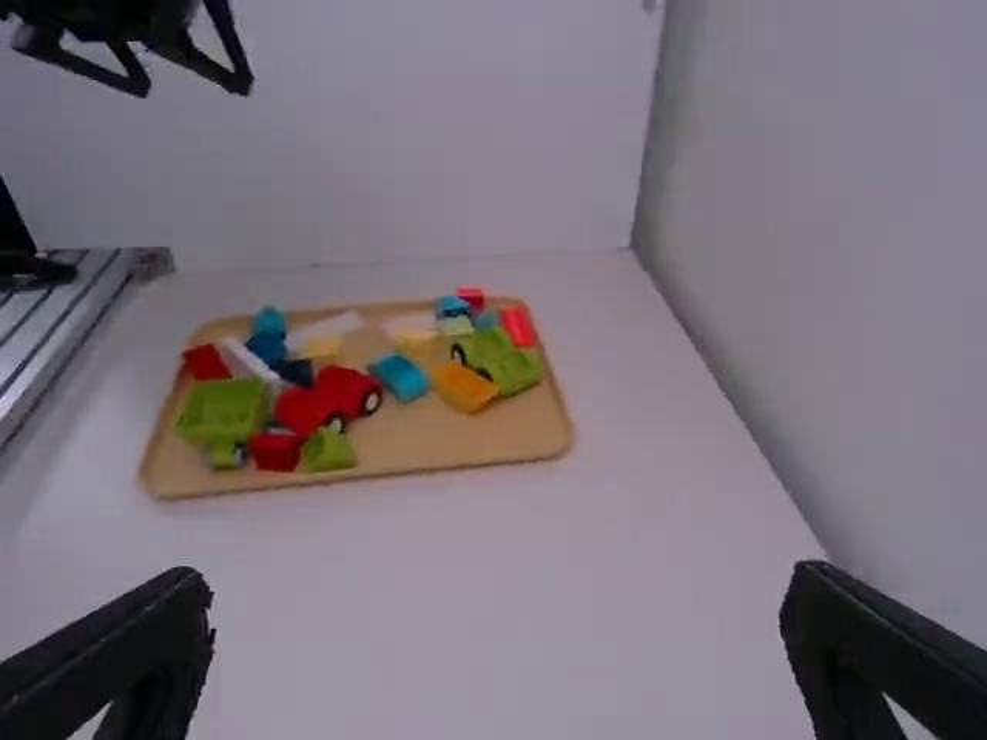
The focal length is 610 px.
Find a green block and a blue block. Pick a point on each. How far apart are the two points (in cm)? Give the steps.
Green block: at (327, 450), depth ≈ 50.6 cm
Blue block: at (395, 370), depth ≈ 60.0 cm
Offset in the image plane ≈ 8.0 cm
Depth offset = 60.0 − 50.6 = 9.4 cm
Distance = √(offset in the image plane² + depth offset²) = √(8.0² + 9.4²) = 12.3 cm
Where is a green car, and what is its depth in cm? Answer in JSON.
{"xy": [485, 350], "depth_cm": 62.3}
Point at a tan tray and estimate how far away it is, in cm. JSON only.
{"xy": [423, 435], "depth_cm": 55.9}
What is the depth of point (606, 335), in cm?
69.7
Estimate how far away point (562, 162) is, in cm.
78.1
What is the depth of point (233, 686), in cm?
38.0
